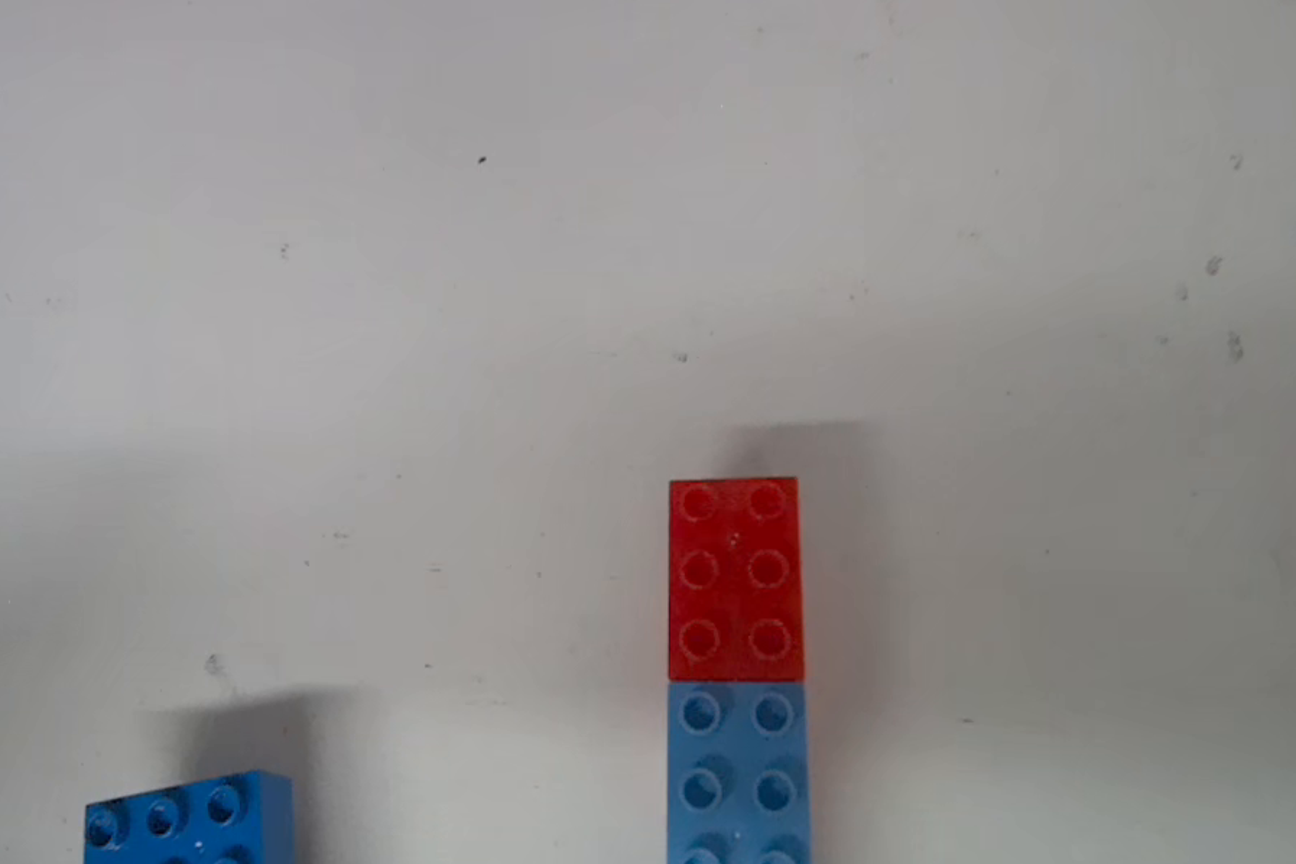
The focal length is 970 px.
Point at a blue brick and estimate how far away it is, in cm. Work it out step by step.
Position in the image: (737, 727)
Opposite edges: (668, 844), (811, 844)
Span in pixels = 811 - 668 = 143 px
Real span ≈ 3.1 cm
Distance = focal length × real span / span in pixels = 970 × 3.1 / 143 = 21.0 cm
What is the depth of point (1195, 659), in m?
0.24
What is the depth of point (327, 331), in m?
0.33
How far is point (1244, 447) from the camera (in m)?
0.26
